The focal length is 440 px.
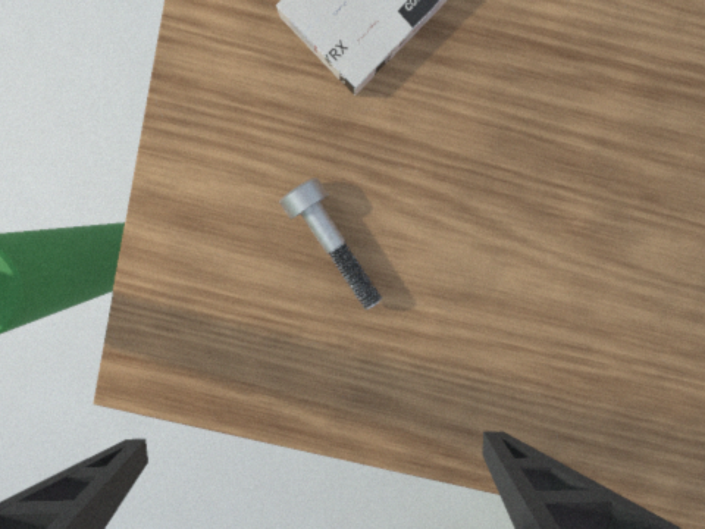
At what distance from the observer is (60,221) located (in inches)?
45.50

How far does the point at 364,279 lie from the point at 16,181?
3.899 ft

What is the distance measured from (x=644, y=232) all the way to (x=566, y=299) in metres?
0.089

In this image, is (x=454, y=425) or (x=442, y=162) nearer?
(x=442, y=162)

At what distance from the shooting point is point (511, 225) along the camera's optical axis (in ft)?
1.286

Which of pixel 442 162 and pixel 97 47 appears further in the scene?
pixel 97 47

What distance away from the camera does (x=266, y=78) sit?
0.372 m

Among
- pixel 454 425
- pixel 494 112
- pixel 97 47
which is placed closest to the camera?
pixel 494 112

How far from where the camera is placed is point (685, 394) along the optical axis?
41.6 centimetres

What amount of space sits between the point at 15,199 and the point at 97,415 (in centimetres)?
61.8

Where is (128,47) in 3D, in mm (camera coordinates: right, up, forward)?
(-557, 539, 1098)

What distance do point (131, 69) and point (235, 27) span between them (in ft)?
3.005

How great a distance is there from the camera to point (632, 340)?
40.8 cm

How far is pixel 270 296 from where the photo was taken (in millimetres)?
398

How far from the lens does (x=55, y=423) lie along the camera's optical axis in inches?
48.56

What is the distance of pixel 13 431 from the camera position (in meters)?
1.235

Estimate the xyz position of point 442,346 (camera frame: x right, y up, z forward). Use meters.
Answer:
(0.084, -0.075, 0.407)
